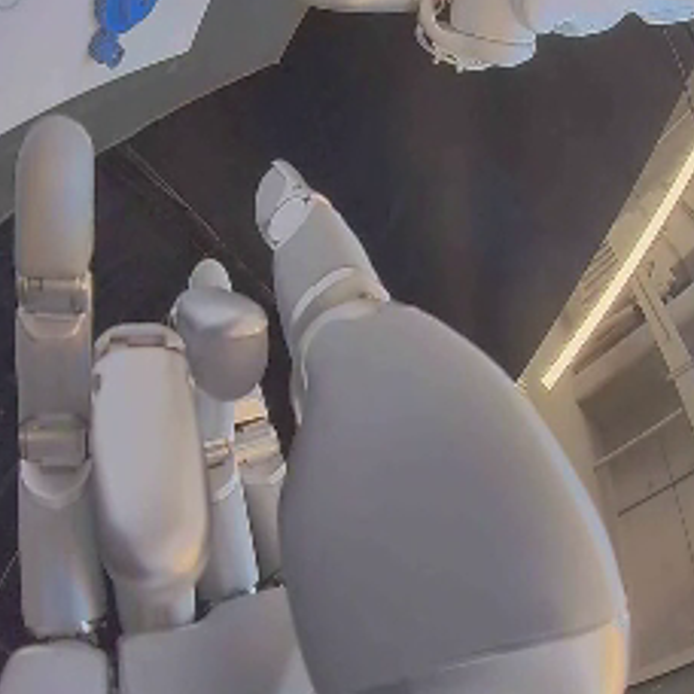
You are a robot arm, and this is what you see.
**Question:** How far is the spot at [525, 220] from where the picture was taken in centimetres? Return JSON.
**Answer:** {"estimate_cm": 115.1}

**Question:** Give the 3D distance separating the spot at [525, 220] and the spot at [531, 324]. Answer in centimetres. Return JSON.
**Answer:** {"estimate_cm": 27.6}

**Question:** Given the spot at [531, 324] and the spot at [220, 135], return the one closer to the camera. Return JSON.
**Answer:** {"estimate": "spot at [220, 135]"}

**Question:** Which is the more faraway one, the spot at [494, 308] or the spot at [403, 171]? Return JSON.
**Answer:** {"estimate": "spot at [494, 308]"}

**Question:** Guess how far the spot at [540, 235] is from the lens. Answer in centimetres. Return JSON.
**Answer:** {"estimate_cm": 116.7}

